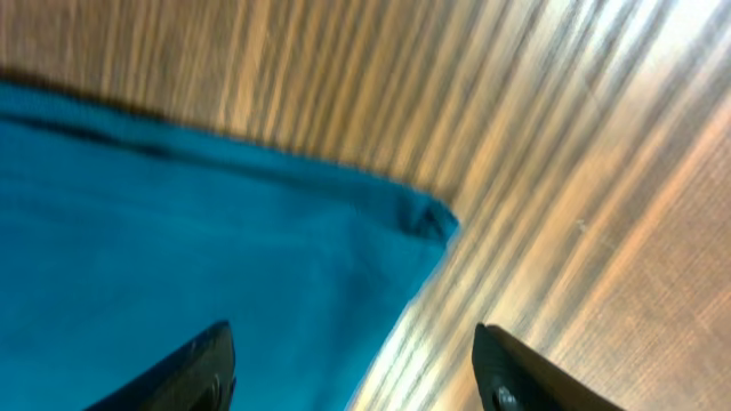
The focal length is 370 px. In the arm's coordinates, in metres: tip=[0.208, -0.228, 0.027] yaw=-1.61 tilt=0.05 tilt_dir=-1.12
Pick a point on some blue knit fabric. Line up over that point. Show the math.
Blue knit fabric: at (178, 228)
Going straight down, the gripper lands at: (357, 258)
Gap right in the picture ≈ -0.060 m
Gap up in the picture ≈ 0.013 m
Picture right, in the arm's axes = (cos(yaw), sin(yaw)) = (cos(-1.61), sin(-1.61)) = (-0.039, -0.999)
Picture up, in the arm's axes = (-sin(yaw), cos(yaw)) = (0.999, -0.039)
Move = gap right × picture right + gap up × picture up = -0.060 × (-0.039, -0.999) + 0.013 × (0.999, -0.039) = (0.015, 0.059) m
Goal = tip + move = (0.208, -0.228) + (0.015, 0.059) = (0.223, -0.169) m
Length of the move = √(0.015² + 0.059²) = 0.061 m
Lined up before moving (within 0.02 m)? 0.061 ≥ 0.02, so no
